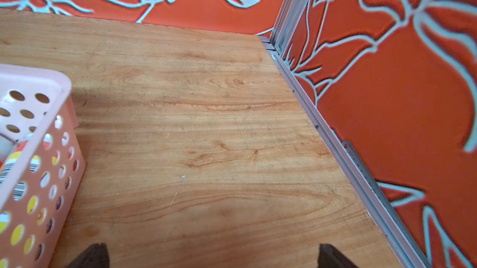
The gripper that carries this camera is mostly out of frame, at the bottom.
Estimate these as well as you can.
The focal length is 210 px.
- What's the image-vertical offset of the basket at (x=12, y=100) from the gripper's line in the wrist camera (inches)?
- Approximately 1.8 inches up.
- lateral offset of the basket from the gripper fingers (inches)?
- Estimate: 5.6 inches to the left.
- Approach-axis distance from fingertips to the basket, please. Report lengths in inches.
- Roughly 3.0 inches ahead of the tips.
